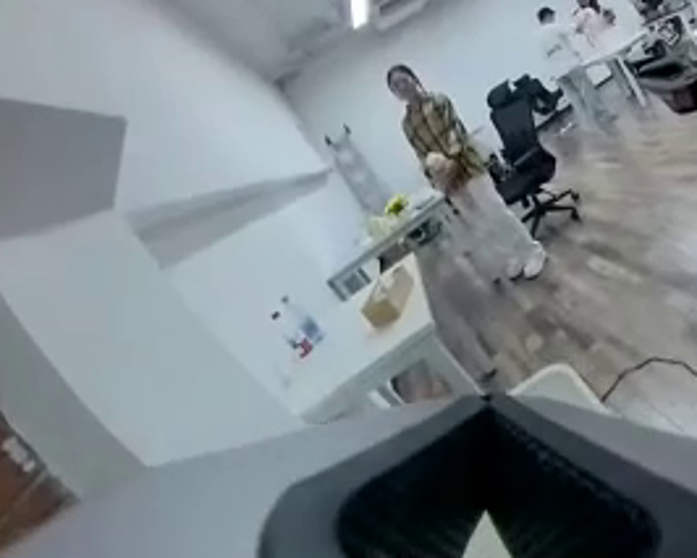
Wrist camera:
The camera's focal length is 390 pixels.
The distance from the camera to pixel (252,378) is 1030 millimeters.
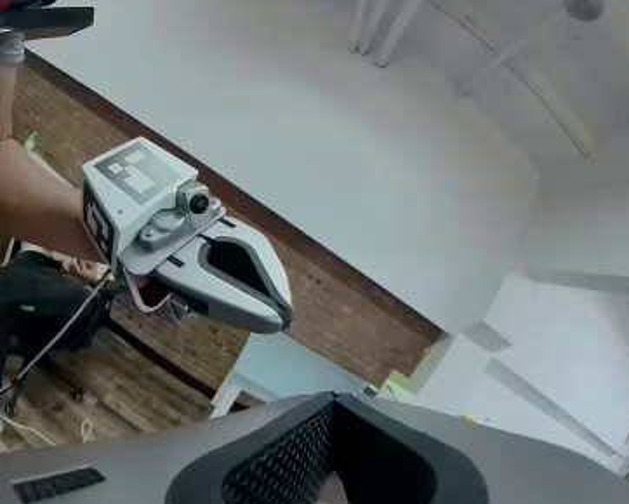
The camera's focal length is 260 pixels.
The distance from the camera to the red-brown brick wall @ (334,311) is 1843 millimeters.
